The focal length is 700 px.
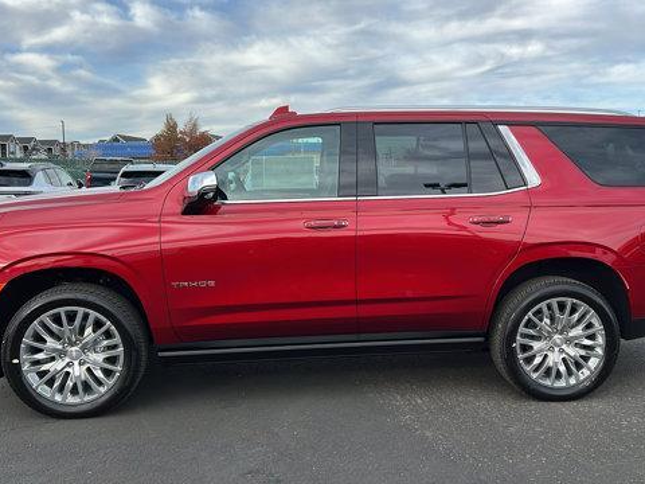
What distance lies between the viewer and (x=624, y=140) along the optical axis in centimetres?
465

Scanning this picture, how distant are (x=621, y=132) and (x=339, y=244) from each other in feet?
6.91

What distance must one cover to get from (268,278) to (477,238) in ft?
4.32

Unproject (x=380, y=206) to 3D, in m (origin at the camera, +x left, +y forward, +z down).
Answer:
(-0.36, 4.27, -0.22)

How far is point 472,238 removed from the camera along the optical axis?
430 centimetres

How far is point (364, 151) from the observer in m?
4.40

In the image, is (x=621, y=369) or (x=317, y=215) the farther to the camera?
(x=621, y=369)

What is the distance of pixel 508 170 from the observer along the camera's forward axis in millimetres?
4458

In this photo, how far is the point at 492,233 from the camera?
4316mm

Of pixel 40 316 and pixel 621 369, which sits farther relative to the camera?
pixel 621 369

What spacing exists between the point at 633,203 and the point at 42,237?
367cm

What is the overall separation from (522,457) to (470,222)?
1.42 metres

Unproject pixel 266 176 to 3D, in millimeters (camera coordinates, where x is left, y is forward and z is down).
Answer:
(349, 4361, -408)

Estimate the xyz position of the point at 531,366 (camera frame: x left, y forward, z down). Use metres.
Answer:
(-1.34, 4.46, 0.80)

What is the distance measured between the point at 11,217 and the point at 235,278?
1.37 metres

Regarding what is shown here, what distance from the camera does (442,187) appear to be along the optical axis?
4383 mm

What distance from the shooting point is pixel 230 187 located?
4314 millimetres

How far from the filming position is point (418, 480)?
134 inches

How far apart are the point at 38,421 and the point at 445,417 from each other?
2470mm

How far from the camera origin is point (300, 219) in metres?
4.19
